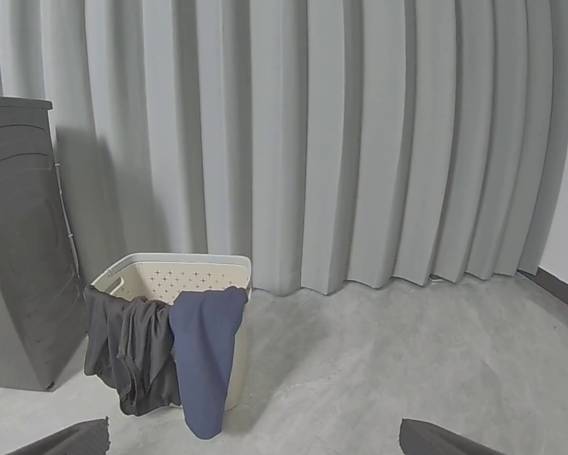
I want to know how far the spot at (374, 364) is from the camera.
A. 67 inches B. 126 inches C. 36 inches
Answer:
C.
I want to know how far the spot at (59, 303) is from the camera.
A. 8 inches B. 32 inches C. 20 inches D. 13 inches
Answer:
B.
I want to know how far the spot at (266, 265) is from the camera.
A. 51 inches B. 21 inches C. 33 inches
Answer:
A.
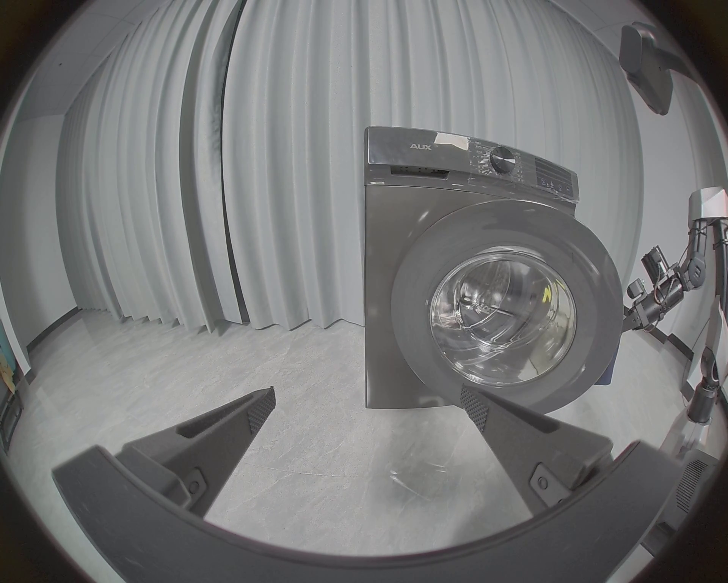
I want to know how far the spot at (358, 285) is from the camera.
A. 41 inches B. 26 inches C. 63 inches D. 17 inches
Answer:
A.
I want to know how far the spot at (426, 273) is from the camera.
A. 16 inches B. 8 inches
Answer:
A.
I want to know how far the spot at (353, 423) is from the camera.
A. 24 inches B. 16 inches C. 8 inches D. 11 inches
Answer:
A.
